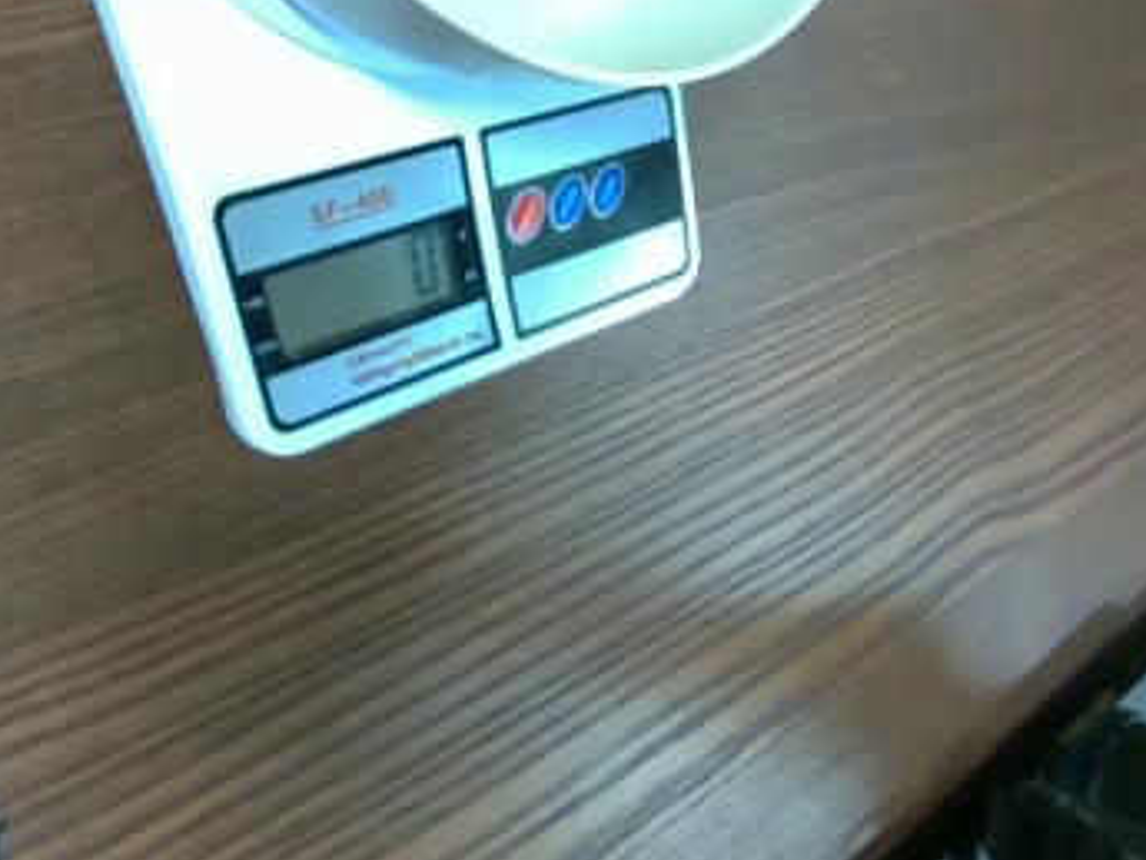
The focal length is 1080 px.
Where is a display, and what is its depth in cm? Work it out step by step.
Location: (380, 280)
Opposite edges: (351, 251), (377, 327)
Apparent span = sqrt((377 - 351)**2 + (327 - 251)**2) = 80 px
Real span ~ 1.9 cm
Depth = focal length * real span / apparent span = 1080 * 1.9 / 80 = 25.6 cm
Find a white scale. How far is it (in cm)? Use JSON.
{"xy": [433, 220], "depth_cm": 26.6}
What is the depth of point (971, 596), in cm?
45.3
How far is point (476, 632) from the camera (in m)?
0.308
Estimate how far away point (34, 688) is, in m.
0.240
